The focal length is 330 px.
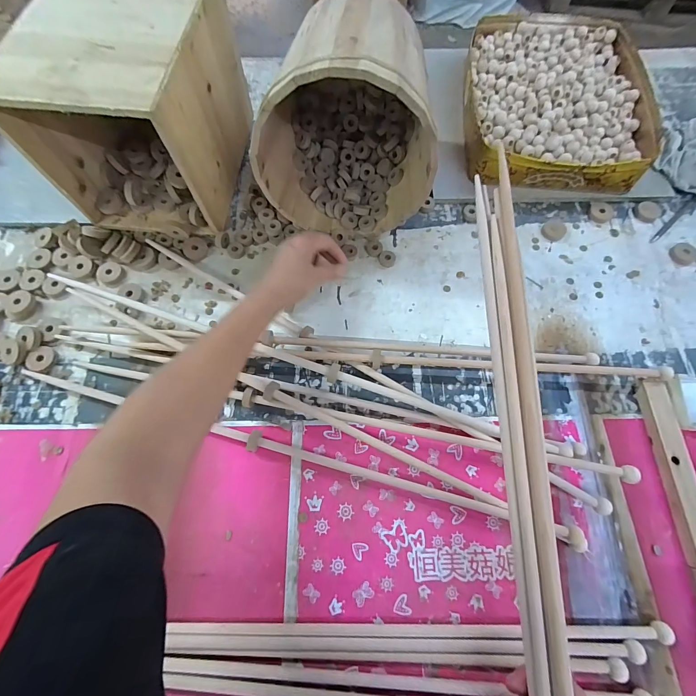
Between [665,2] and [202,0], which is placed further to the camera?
[665,2]

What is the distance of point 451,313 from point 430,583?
336 mm

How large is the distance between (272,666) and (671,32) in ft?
8.842

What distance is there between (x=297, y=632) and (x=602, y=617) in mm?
325

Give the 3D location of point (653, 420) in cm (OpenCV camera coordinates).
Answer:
(38.2, 9.0, 41.4)

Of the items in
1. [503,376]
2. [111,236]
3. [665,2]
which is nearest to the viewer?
[503,376]

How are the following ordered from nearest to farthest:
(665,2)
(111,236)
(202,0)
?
1. (202,0)
2. (111,236)
3. (665,2)

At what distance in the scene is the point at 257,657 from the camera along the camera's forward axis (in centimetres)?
34.7

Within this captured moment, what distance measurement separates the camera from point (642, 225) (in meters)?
0.527

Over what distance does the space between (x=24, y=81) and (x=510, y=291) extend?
534 millimetres

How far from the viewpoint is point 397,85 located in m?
0.331

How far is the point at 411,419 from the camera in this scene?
0.434m

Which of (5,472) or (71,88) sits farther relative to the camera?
(5,472)

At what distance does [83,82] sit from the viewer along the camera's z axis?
347mm

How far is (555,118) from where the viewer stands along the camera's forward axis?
20.86 inches

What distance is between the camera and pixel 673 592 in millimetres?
363

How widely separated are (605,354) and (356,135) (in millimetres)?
495

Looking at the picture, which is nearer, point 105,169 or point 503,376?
point 503,376

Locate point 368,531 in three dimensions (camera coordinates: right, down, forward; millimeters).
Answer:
(25, 212, 392)

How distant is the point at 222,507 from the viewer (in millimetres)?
398

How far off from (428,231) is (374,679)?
57.0 cm

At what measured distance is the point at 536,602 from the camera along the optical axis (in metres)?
0.289

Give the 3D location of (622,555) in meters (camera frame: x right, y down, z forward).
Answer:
(0.310, 0.233, 0.376)
